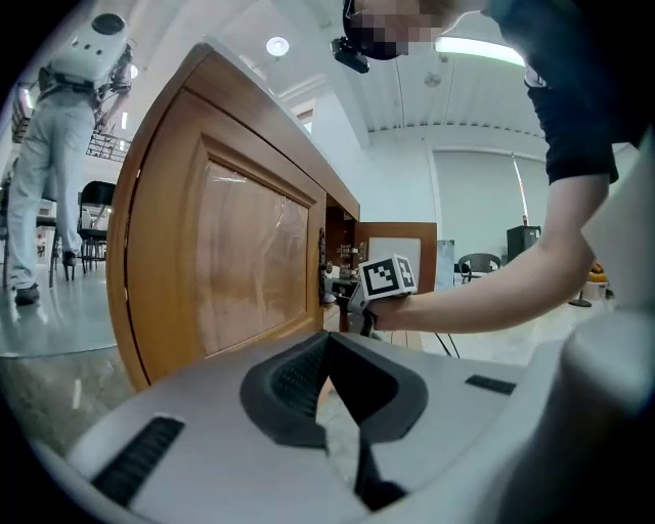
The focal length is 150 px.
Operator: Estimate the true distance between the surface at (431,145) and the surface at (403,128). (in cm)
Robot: About 56.9cm.
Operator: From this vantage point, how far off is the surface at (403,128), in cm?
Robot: Its depth is about 205.6cm.
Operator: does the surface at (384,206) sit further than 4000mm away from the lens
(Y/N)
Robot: N
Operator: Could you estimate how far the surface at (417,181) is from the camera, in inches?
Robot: 82.6in or so.
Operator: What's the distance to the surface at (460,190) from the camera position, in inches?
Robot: The depth is 75.3in.
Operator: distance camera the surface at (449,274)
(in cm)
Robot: 148.6cm.
